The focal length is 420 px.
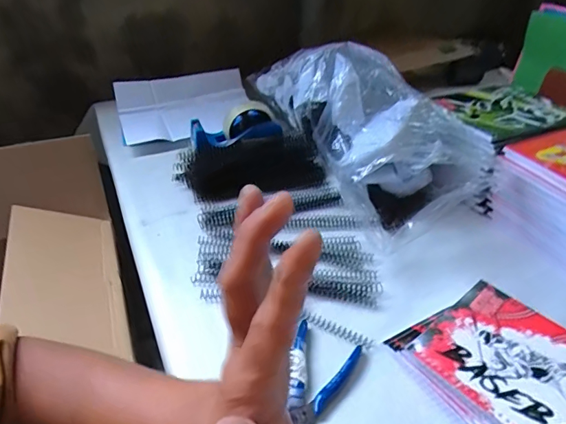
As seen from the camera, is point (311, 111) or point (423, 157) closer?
point (423, 157)

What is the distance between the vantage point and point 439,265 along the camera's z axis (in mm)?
576

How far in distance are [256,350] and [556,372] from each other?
36.6 centimetres

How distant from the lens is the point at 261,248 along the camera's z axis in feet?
0.600

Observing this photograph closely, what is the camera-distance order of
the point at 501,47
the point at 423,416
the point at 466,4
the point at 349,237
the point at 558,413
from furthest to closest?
the point at 466,4, the point at 501,47, the point at 349,237, the point at 423,416, the point at 558,413

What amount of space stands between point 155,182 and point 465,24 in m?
1.201

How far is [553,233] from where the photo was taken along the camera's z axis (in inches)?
23.18

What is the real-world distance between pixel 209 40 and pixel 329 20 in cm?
36.1

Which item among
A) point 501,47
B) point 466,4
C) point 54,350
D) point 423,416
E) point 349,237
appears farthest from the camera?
point 466,4

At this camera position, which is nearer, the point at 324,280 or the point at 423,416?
the point at 423,416

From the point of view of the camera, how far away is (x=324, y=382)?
0.430 meters

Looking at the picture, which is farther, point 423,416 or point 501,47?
point 501,47

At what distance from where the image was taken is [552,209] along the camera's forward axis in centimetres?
57.7

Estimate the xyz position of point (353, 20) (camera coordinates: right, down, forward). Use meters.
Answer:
(0.209, -0.576, 1.295)

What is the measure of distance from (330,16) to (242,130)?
70.1cm

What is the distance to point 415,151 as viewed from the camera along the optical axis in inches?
24.29

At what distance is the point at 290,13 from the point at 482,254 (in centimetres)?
86.3

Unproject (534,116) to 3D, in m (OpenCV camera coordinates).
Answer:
(0.390, -0.150, 0.696)

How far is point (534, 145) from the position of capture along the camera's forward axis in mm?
623

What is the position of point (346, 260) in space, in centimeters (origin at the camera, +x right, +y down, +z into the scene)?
(8.3, 6.5, 57.7)

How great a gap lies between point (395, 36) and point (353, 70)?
33.84 inches

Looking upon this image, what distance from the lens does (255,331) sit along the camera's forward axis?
176 millimetres

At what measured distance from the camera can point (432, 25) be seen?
1.399 meters
